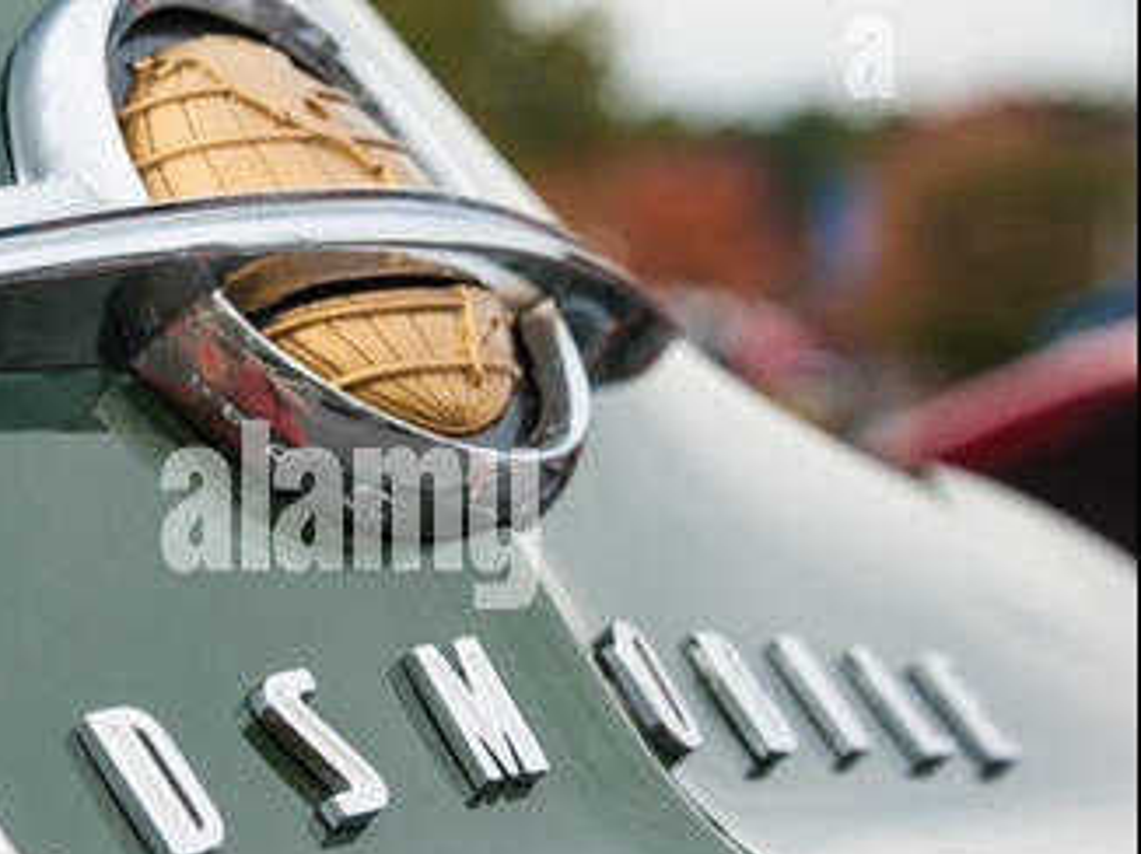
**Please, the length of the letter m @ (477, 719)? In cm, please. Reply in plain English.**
My estimate is 4.2 centimetres.

